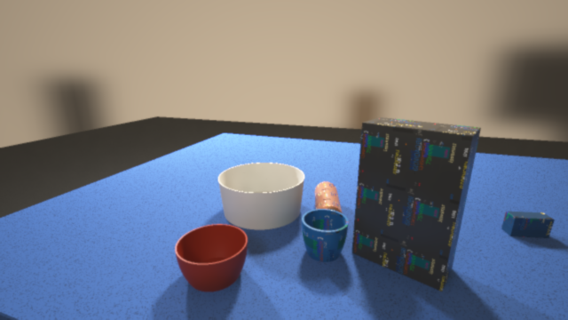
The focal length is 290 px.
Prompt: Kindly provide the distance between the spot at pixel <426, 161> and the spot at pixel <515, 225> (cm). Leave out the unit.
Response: 32

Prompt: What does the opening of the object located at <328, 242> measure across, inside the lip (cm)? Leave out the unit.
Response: 7

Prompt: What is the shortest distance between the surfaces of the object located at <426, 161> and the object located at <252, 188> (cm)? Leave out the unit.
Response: 14

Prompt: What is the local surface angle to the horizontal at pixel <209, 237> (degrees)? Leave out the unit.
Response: 81

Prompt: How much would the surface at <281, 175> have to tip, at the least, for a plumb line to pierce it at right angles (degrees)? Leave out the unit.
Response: 85

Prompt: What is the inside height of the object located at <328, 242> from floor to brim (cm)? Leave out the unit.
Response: 6

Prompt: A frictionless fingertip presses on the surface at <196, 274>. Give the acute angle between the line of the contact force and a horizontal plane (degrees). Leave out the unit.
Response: 8

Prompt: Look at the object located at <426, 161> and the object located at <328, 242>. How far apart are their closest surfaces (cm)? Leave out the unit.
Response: 1

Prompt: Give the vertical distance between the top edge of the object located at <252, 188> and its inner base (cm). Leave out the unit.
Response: 7

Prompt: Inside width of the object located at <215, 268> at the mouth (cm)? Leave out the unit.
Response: 10

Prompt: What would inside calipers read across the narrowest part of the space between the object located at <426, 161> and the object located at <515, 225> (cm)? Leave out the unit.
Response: 19

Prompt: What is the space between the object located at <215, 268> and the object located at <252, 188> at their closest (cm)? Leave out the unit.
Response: 8

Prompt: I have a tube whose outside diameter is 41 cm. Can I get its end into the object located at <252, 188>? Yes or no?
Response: no

